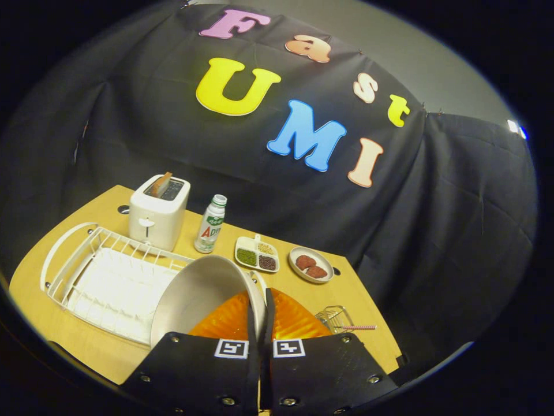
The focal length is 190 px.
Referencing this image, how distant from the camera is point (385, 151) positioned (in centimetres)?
93.9

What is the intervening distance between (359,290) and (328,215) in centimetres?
49.6

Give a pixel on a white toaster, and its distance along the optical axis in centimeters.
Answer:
(159, 212), 33.6 centimeters

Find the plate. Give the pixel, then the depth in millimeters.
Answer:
[195, 300], 180 millimeters

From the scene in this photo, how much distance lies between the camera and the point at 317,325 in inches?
3.27

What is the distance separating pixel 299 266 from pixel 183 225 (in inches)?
16.41

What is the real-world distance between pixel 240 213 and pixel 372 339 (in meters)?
0.774

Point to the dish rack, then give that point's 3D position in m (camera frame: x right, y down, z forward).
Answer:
(109, 277), at (-0.344, 0.162, 0.249)

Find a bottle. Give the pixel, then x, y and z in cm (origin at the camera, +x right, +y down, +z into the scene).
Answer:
(210, 224), at (-16.2, 4.6, 44.4)

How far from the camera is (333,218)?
994 mm

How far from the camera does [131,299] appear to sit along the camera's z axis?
241 mm

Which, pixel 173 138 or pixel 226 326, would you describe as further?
pixel 173 138

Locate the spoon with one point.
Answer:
(359,327)

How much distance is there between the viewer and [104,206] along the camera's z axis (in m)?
0.435

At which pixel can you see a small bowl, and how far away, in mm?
[311,264], 640 mm

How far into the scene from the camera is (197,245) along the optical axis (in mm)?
475

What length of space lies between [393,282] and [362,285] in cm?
44.7

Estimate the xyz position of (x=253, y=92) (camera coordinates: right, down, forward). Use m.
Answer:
(-0.090, -0.558, 0.653)

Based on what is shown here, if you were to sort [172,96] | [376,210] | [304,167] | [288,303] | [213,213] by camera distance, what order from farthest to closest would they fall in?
1. [376,210]
2. [304,167]
3. [172,96]
4. [213,213]
5. [288,303]

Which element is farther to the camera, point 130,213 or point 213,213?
point 213,213

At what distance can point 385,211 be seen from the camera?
3.458 ft

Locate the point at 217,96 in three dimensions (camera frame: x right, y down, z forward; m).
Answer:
(-0.229, -0.522, 0.615)

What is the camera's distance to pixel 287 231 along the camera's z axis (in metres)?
0.959
